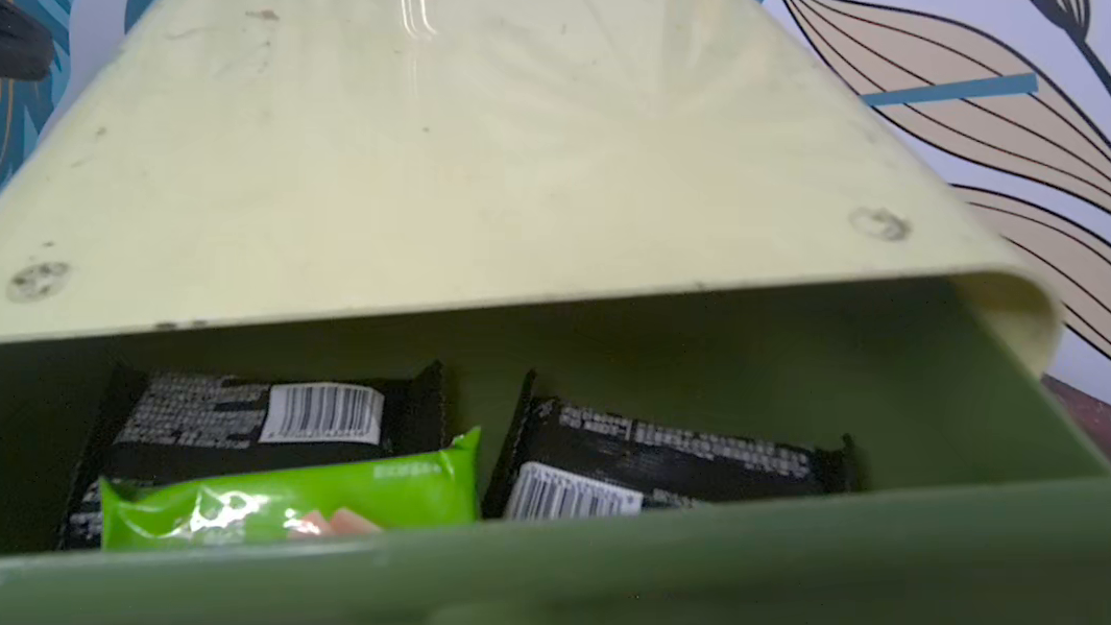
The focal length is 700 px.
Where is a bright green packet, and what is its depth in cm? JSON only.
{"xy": [411, 491], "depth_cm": 12.7}
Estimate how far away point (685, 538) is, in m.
0.079
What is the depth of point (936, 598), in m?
0.085
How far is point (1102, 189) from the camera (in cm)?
37.2
